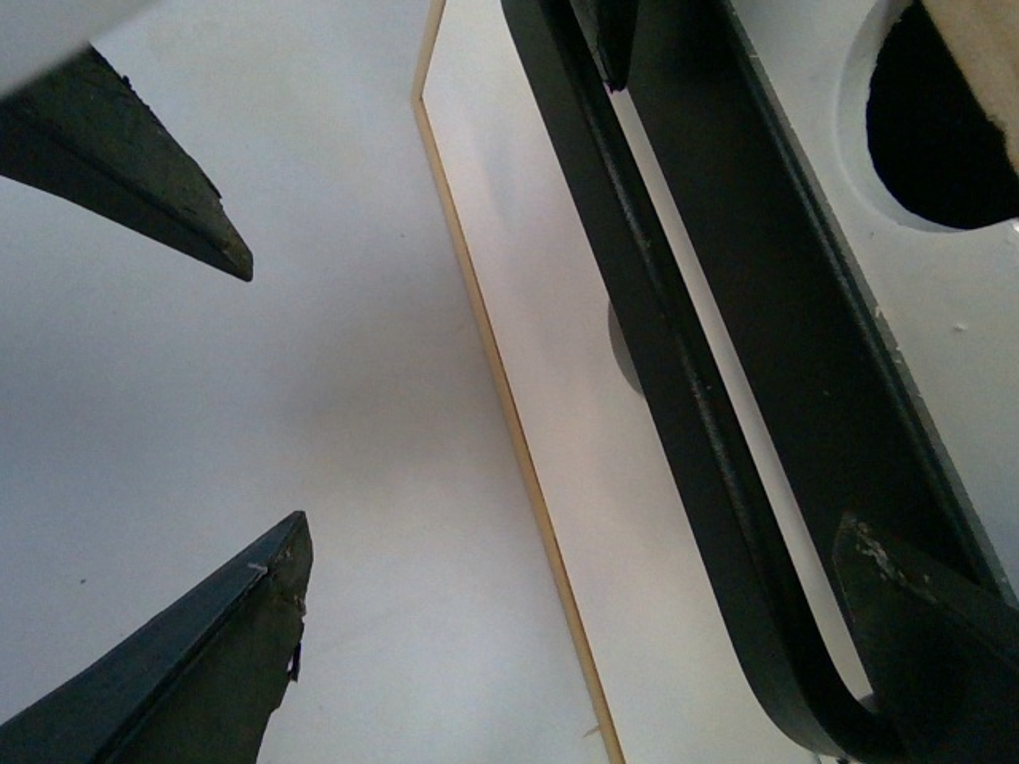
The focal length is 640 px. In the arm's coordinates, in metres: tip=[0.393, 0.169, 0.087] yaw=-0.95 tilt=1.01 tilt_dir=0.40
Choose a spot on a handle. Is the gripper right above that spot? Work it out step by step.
Handle: at (702, 398)
Spot straight below the gripper: (390, 616)
Gap right in the picture ~ 0.014 m
Gap up in the picture ~ 0.017 m
Picture right, in the arm's axes = (cos(yaw), sin(yaw)) = (cos(-0.95), sin(-0.95)) = (0.582, -0.813)
Picture up, in the arm's axes = (-sin(yaw), cos(yaw)) = (0.813, 0.582)
Move = gap right * picture right + gap up * picture up = 0.014 * (0.582, -0.813) + 0.017 * (0.813, 0.582) = (0.022, -0.001) m
Target = tip + move = (0.393, 0.169) + (0.022, -0.001) = (0.415, 0.168) m
Distance to move = sqrt(0.022**2 + (-0.001)**2) = 0.022 m
Lined up (within 0.02 m)? 0.022 >= 0.02, so no
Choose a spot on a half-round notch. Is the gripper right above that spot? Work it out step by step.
Half-round notch: at (954, 113)
Spot straight below the gripper: (390, 616)
Gap right in the picture ~ 0.037 m
Gap up in the picture ~ 0.051 m
Picture right, in the arm's axes = (cos(yaw), sin(yaw)) = (cos(-0.95), sin(-0.95)) = (0.582, -0.813)
Picture up, in the arm's axes = (-sin(yaw), cos(yaw)) = (0.813, 0.582)
Move = gap right * picture right + gap up * picture up = 0.037 * (0.582, -0.813) + 0.051 * (0.813, 0.582) = (0.063, 0.000) m
Target = tip + move = (0.393, 0.169) + (0.063, 0.000) = (0.456, 0.169) m
Distance to move = sqrt(0.063**2 + 0.000**2) = 0.063 m
Lined up (within 0.02 m)? 0.063 >= 0.02, so no
